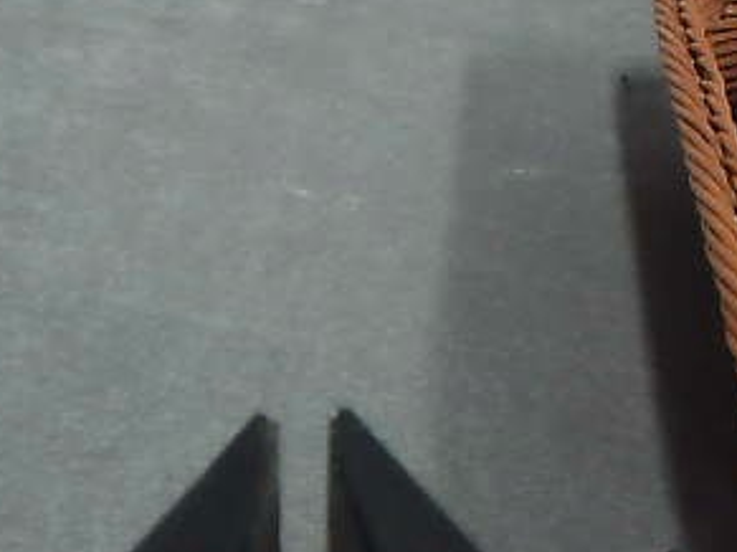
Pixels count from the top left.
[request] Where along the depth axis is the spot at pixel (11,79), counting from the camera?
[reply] 16.2 inches
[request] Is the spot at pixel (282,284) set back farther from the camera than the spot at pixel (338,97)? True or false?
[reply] false
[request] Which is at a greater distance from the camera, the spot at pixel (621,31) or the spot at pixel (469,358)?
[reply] the spot at pixel (621,31)
